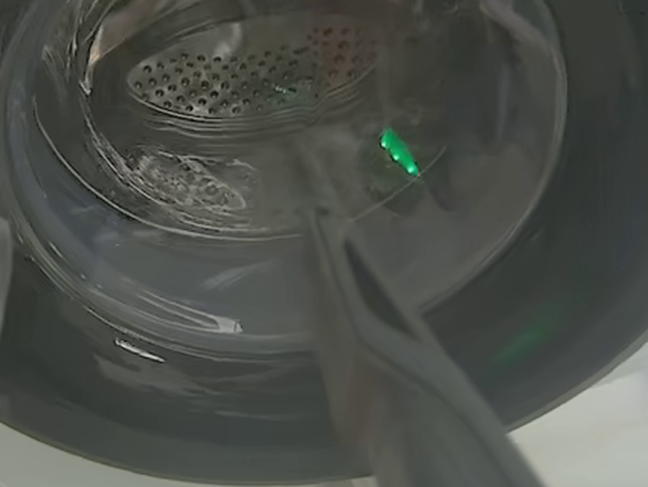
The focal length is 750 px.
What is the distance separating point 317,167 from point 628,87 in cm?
17.8

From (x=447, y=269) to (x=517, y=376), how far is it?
0.080 m

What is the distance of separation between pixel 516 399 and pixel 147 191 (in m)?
0.272

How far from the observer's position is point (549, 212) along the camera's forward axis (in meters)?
0.464

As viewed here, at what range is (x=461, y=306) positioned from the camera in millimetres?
501

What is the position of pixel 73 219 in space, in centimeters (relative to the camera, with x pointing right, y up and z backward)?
(-16.0, 1.5, -46.6)

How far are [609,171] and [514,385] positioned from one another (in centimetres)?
15.1

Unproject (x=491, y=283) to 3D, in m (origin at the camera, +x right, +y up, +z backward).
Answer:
(0.100, -0.024, -0.493)

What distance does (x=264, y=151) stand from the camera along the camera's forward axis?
480 millimetres

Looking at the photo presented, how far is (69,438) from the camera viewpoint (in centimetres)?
49.9

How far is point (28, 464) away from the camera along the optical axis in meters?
0.604

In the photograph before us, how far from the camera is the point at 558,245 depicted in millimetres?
471

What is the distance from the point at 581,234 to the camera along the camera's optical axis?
0.465 meters

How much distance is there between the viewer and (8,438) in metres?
0.571

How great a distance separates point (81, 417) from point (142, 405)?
0.042m

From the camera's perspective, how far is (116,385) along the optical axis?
495 millimetres

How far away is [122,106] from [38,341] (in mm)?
162

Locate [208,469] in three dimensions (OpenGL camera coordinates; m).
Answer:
(-0.081, -0.157, -0.528)
